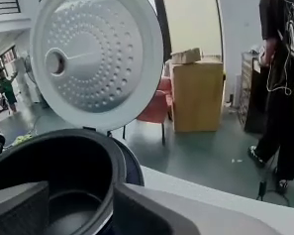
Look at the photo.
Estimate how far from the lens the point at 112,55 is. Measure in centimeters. Approximately 21.3 cm.
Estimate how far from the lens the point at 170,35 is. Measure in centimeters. Approximately 265.3 cm.
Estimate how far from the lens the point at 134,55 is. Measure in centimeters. Approximately 20.4 cm.
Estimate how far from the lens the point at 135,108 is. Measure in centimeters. Approximately 22.9 cm.
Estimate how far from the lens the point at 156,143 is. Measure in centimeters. Approximately 179.9 cm.
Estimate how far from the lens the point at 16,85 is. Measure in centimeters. Approximately 354.0 cm.
